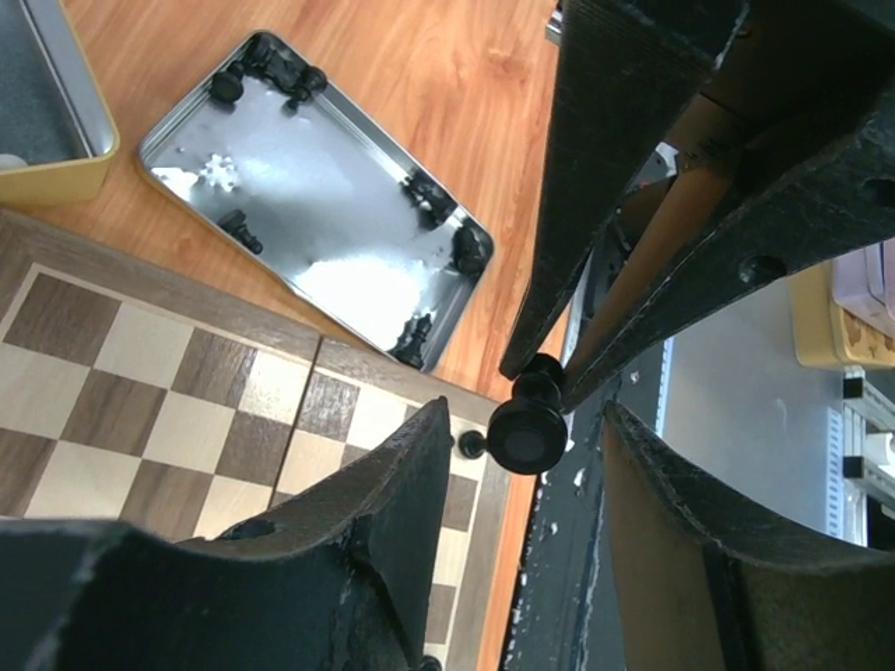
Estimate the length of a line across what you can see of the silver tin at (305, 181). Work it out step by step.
Physical size ≈ 19.5 cm
Endpoints: (190, 93), (466, 305)
Apparent size = sqrt((466 - 190)^2 + (305 - 93)^2) = 348 px
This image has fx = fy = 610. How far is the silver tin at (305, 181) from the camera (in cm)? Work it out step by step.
Distance from the camera = focal length * physical size / apparent size = 610 * 19.5 / 348 = 34.2 cm
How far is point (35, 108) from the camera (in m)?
0.267
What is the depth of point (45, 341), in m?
0.239
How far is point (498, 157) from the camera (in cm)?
45.9
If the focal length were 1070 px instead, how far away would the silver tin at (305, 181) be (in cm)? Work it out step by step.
Distance from the camera = focal length * physical size / apparent size = 1070 * 19.5 / 348 = 60.0 cm
